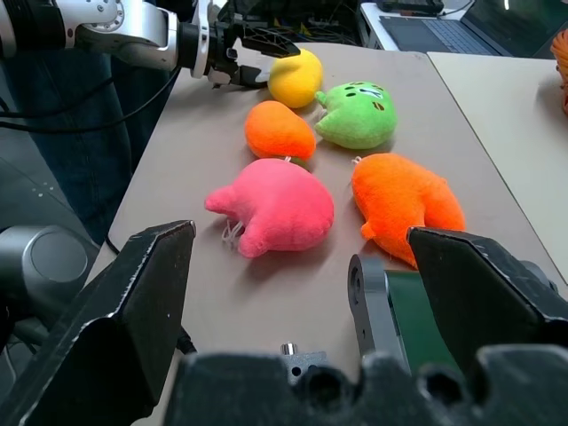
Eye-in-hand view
width across the green plush - 0.081 metres
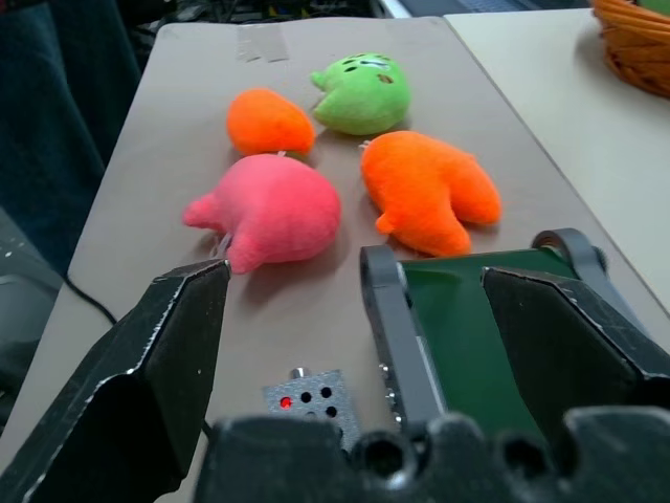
width across the toy near (x=426, y=186) - 0.105 metres
